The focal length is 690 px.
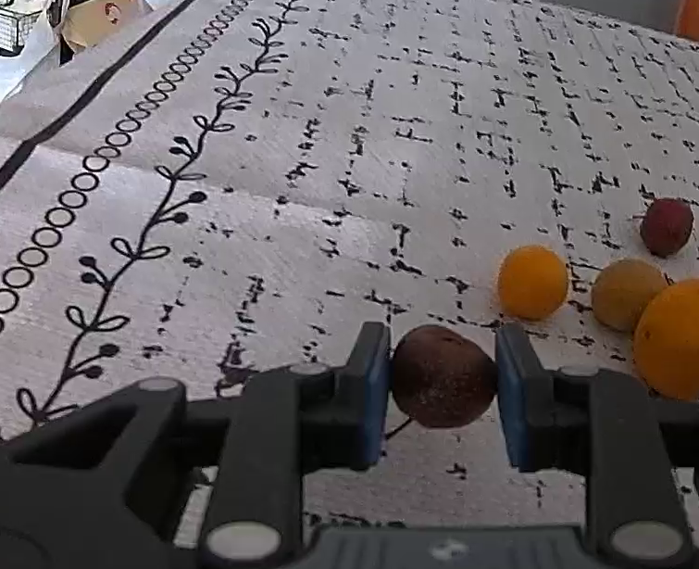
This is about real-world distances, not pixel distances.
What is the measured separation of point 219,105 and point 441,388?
0.703 ft

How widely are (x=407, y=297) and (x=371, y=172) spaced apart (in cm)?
7.3

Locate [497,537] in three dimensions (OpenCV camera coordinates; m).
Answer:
(0.014, 0.025, 0.063)

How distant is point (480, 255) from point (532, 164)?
0.243 feet

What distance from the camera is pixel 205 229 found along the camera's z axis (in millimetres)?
239

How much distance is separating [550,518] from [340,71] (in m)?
0.262

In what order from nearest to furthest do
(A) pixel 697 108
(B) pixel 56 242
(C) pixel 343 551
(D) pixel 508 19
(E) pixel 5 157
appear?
(C) pixel 343 551
(B) pixel 56 242
(E) pixel 5 157
(A) pixel 697 108
(D) pixel 508 19

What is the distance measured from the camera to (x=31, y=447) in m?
0.082

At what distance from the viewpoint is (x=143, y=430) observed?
87 millimetres

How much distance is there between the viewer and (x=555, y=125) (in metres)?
0.339

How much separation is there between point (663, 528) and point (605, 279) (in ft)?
0.579

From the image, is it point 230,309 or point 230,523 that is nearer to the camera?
point 230,523

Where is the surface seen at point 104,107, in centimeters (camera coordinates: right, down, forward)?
(-11.2, -7.6, 29.0)

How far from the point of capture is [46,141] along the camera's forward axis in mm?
261

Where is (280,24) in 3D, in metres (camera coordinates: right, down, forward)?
(-0.045, -0.155, 0.396)

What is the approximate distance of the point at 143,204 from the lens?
0.799 ft

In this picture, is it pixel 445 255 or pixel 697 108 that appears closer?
pixel 445 255

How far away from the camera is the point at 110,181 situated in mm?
251

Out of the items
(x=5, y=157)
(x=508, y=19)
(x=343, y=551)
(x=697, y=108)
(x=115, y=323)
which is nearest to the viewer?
(x=343, y=551)

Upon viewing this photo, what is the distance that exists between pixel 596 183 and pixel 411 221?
101mm

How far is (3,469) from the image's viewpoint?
0.073m

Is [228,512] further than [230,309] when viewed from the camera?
No

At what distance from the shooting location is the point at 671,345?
7.63 inches
